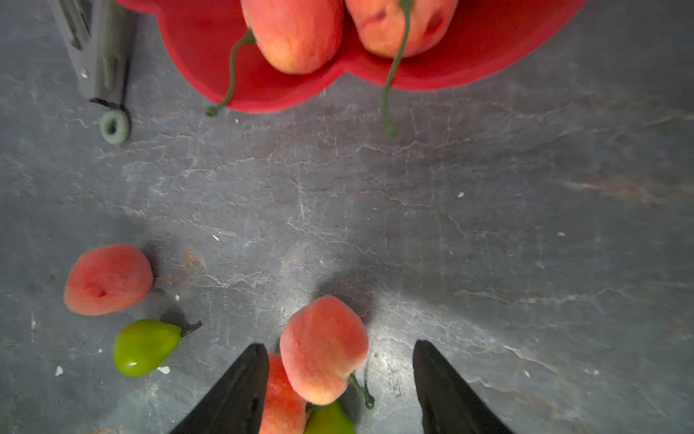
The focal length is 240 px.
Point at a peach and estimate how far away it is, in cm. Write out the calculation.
Pixel: (324, 341)
Edge pixels: (286, 325), (354, 370)
Apparent span = sqrt((354 - 286)^2 + (370 - 325)^2) = 82 px
True span ≈ 3.7 cm
Depth = focal length * true span / apparent span = 240 * 3.7 / 82 = 10.8 cm
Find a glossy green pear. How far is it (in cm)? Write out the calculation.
Pixel: (148, 339)
Edge pixels: (125, 327), (163, 361)
Apparent span = sqrt((163 - 125)^2 + (361 - 327)^2) = 51 px
True span ≈ 3.1 cm
Depth = focal length * true span / apparent span = 240 * 3.1 / 51 = 14.6 cm
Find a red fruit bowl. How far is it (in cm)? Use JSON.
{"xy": [497, 30], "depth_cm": 7.9}
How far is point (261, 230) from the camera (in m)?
0.15
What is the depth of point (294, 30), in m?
0.09
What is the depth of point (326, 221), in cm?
14.2
